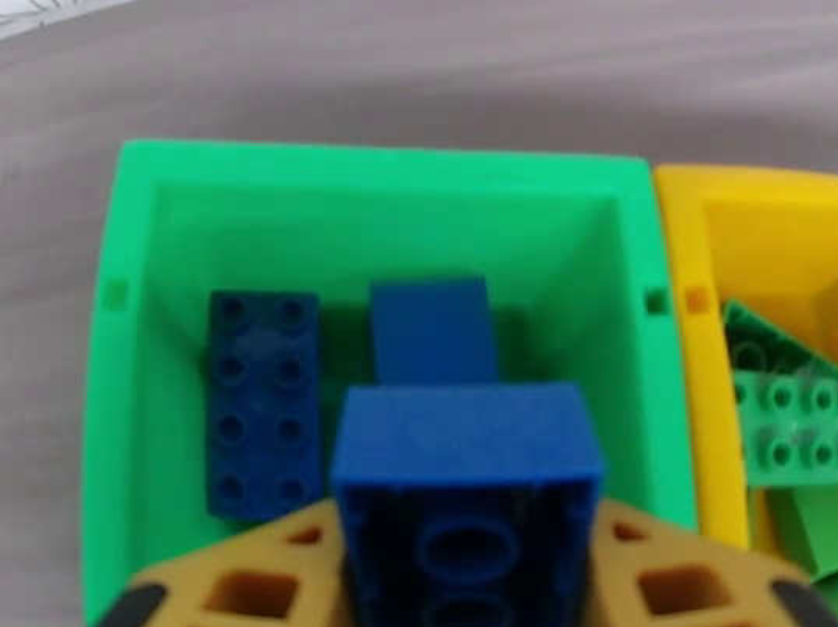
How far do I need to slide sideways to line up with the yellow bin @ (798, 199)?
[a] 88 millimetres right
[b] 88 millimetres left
[a]
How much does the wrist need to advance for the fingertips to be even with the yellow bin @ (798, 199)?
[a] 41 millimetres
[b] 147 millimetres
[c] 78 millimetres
[c]
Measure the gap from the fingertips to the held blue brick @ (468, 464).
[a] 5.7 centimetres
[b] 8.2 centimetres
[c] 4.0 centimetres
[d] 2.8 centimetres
[d]
